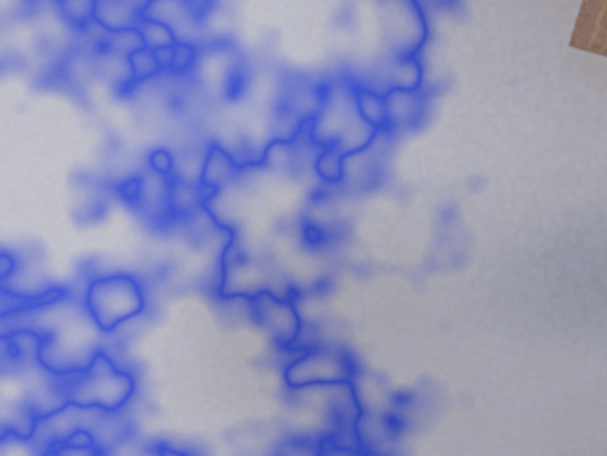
Give the depth of the spot at pixel (x=230, y=352) relative to the camera. (in mm) A rough figure will do. Digits only.
217
How far does the spot at pixel (x=376, y=214) lie from the point of view of this shot? (in mm) A rough figure will do. Digits only.
208
the depth at the spot at pixel (x=60, y=316)? (in mm) A rough figure will do. Digits only.
220
